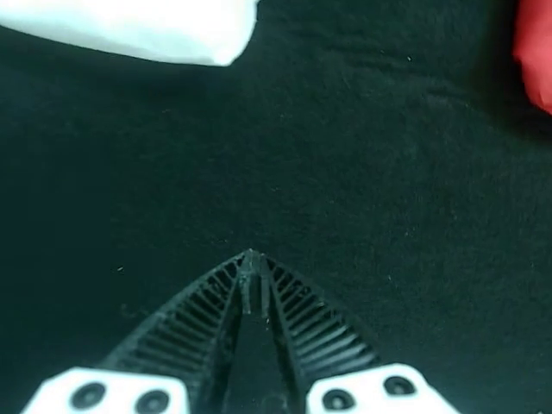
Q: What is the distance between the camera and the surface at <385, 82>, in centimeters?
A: 20.0 cm.
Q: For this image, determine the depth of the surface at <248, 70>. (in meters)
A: 0.194 m.
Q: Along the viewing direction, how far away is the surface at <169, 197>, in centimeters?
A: 19.7 cm.
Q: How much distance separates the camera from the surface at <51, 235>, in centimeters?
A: 19.4 cm.
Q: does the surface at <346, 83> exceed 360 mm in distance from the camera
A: No.
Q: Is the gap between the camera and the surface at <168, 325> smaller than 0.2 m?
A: Yes.
